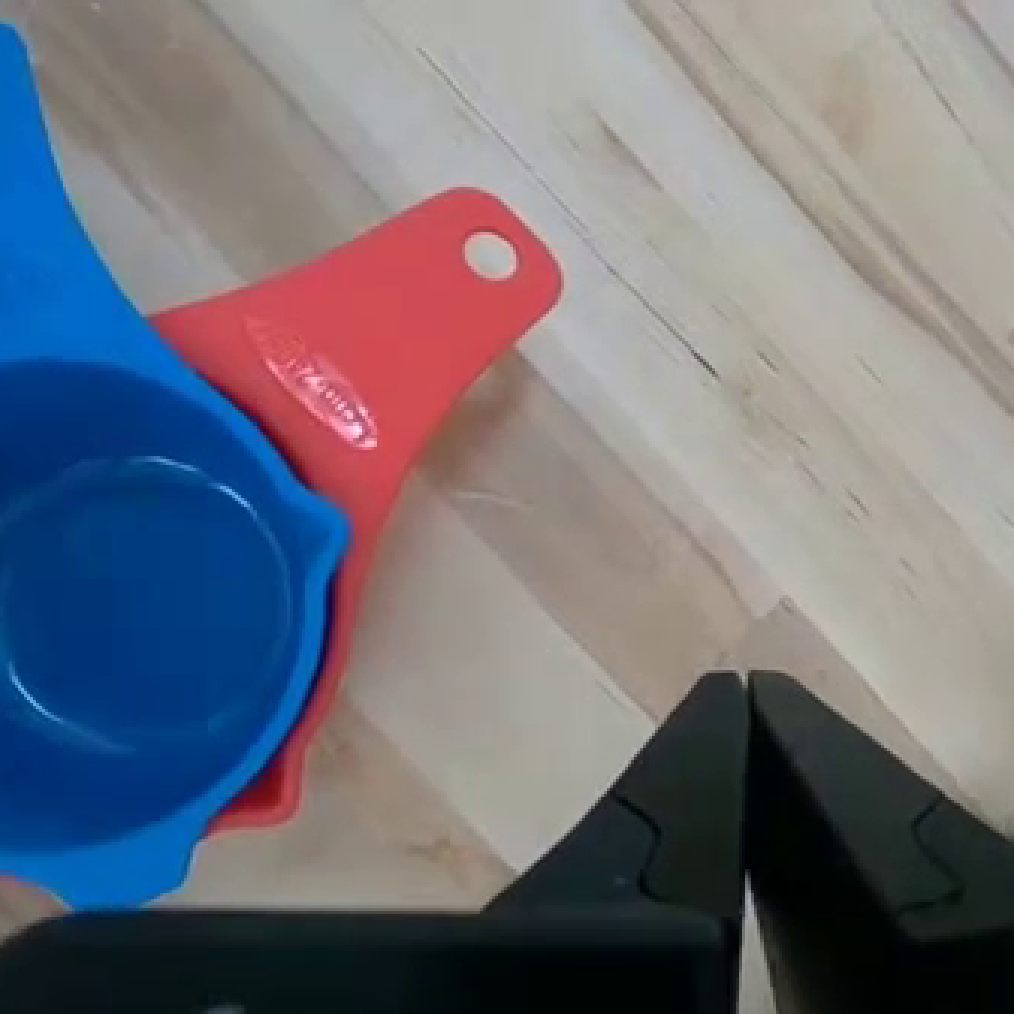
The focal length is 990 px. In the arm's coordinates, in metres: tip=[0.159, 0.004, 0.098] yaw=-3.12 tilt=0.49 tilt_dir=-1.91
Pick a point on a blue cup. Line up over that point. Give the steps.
Blue cup: pixel (43, 559)
Going straight down, the gripper lands at: (611, 679)
Gap right in the image ~ -0.111 m
Gap up in the image ~ 0.024 m
Image right, in the arm's axes = (cos(yaw), sin(yaw)) = (cos(-3.12), sin(-3.12)) = (-1.000, -0.022)
Image up, in the arm's axes = (-sin(yaw), cos(yaw)) = (0.022, -1.000)
Move = gap right * image right + gap up * image up = -0.111 * (-1.000, -0.022) + 0.024 * (0.022, -1.000) = (0.112, -0.022) m
New position = tip + move = (0.159, 0.004) + (0.112, -0.022) = (0.271, -0.018) m
Length of the move = sqrt(0.112**2 + (-0.022)**2) = 0.114 m
Lined up already (within 0.02 m)? 0.114 >= 0.02, so no
